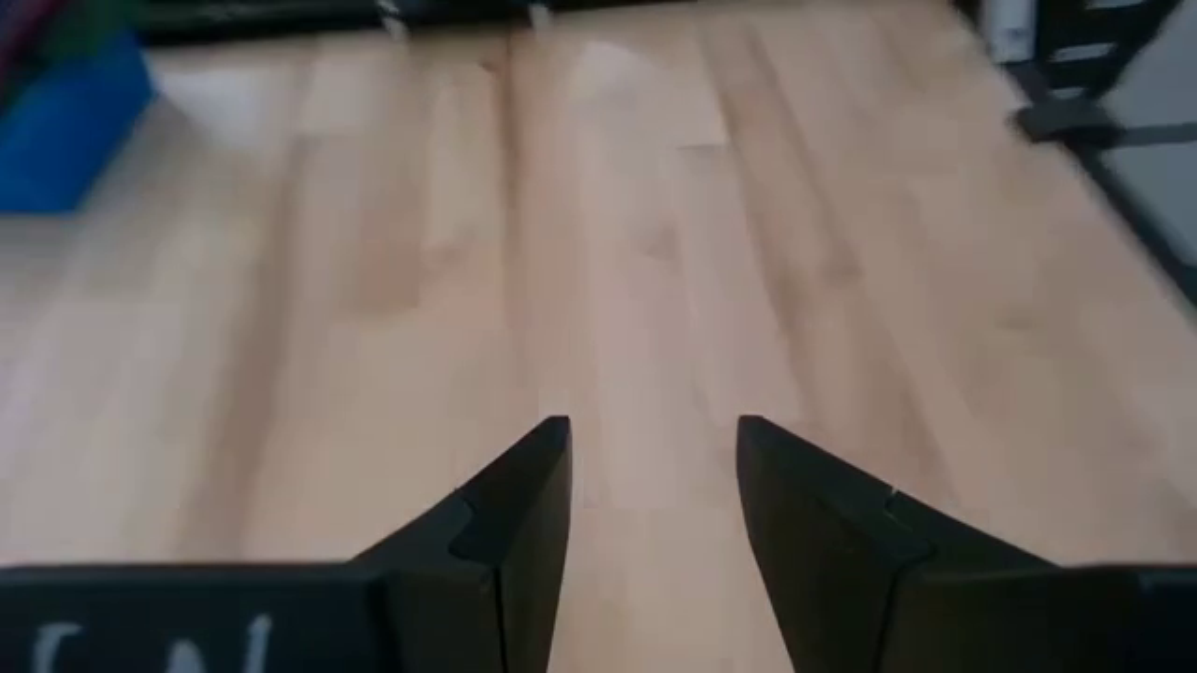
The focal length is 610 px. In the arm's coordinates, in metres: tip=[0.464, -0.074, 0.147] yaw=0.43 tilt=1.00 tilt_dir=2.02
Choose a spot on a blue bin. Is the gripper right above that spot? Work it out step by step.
Blue bin: at (68, 120)
Spot straight below the gripper: (642, 631)
Gap right in the picture ≈ -0.334 m
Gap up in the picture ≈ 0.270 m
Picture right, in the arm's axes = (cos(yaw), sin(yaw)) = (cos(0.43), sin(0.43)) = (0.909, 0.417)
Picture up, in the arm's axes = (-sin(yaw), cos(yaw)) = (-0.417, 0.909)
Move = gap right × picture right + gap up × picture up = -0.334 × (0.909, 0.417) + 0.270 × (-0.417, 0.909) = (-0.416, 0.106) m
New position = tip + move = (0.464, -0.074) + (-0.416, 0.106) = (0.048, 0.032) m
Length of the move = √((-0.416)² + 0.106²) = 0.429 m
Lined up (within 0.02 m)? 0.429 ≥ 0.02, so no
